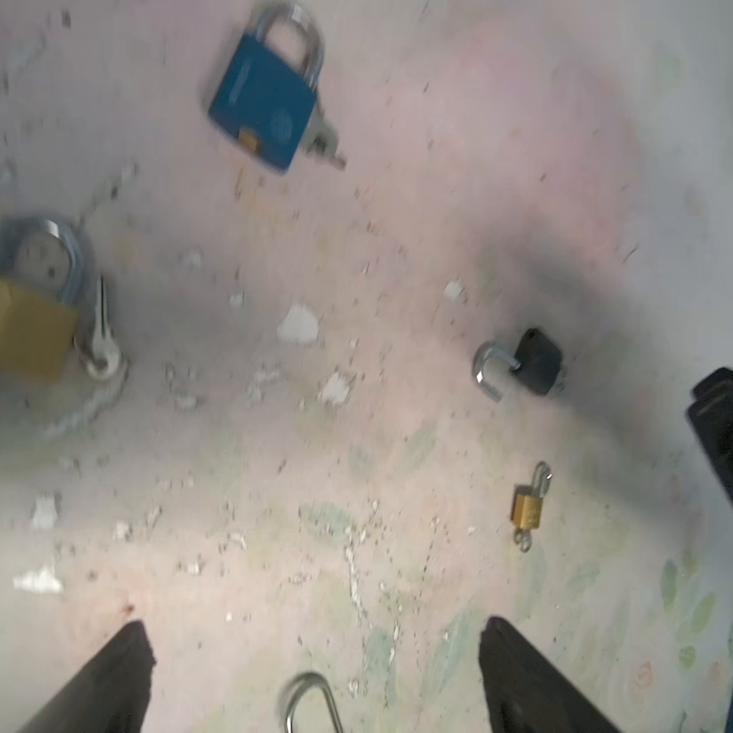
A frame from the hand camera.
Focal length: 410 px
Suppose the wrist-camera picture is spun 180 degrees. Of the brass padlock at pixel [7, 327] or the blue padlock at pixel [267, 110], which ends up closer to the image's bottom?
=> The blue padlock.
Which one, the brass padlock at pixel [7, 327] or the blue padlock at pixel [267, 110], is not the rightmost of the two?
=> The brass padlock.
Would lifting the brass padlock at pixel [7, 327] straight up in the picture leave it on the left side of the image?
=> Yes.
